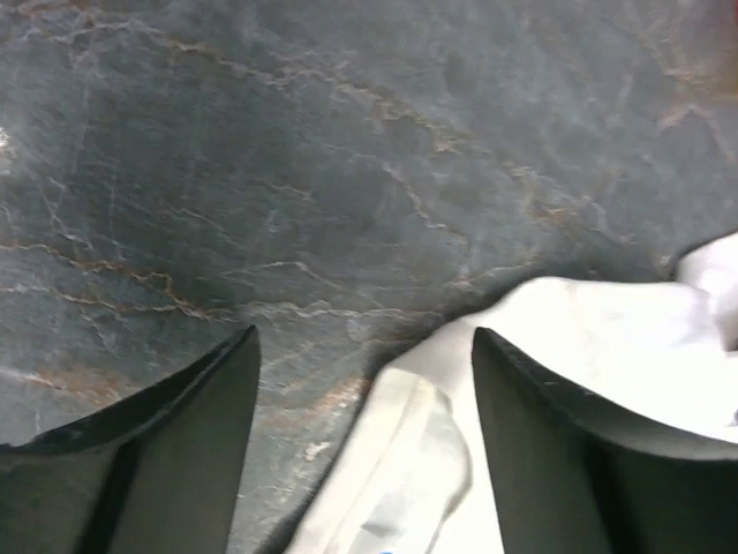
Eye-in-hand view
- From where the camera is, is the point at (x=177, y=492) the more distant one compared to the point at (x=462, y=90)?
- no
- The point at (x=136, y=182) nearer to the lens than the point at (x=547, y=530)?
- no
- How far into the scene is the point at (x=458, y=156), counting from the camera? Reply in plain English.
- In camera coordinates, the point at (x=458, y=156) has a depth of 17.5 centimetres.
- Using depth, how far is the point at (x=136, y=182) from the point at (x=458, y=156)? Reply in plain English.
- The estimated distance from the point at (x=458, y=156) to the point at (x=136, y=182) is 10.4 centimetres.
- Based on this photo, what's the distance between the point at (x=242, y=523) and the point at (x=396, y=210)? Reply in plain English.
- The distance separating the point at (x=242, y=523) and the point at (x=396, y=210) is roughly 12.0 centimetres.
